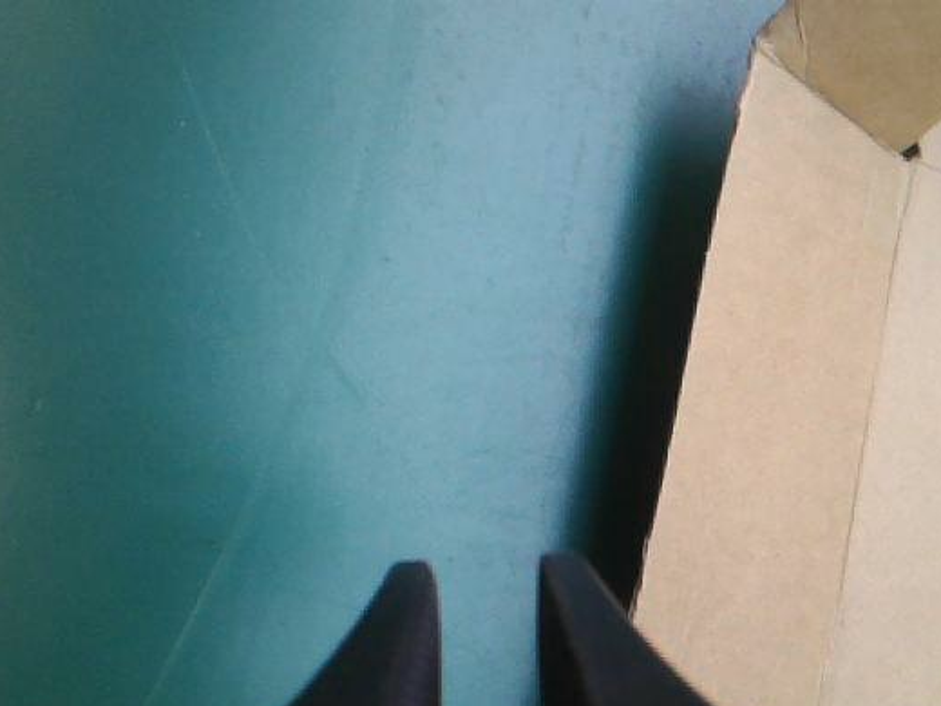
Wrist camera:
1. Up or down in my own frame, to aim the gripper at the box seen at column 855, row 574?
down
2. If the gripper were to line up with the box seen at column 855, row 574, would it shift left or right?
right
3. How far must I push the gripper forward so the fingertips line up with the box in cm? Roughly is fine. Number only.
18
